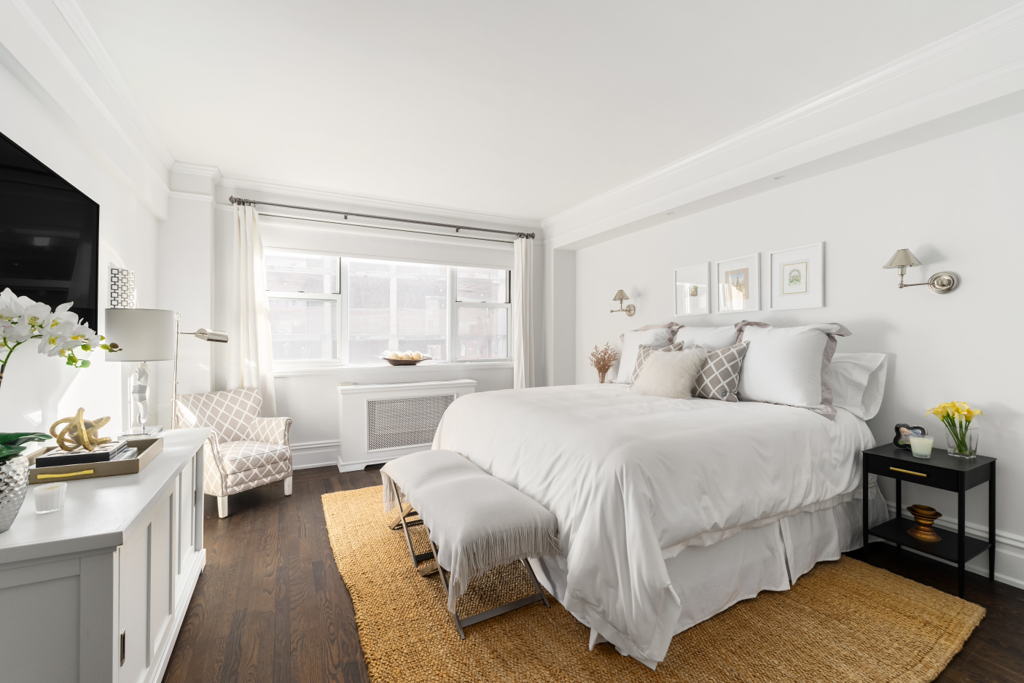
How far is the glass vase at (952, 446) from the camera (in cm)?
215.9
